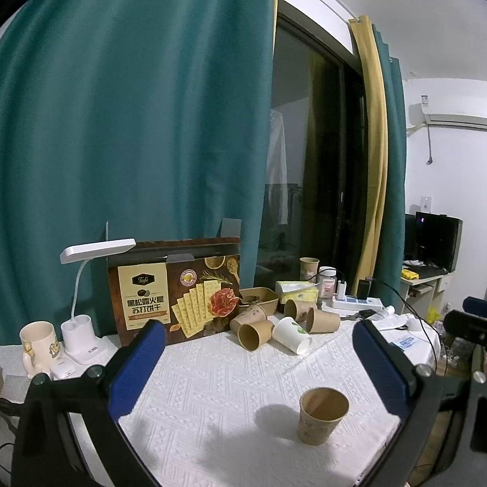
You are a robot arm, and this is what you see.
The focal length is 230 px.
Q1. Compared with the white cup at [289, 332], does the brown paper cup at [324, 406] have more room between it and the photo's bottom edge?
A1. no

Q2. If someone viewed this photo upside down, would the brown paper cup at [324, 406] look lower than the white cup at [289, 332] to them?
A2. no

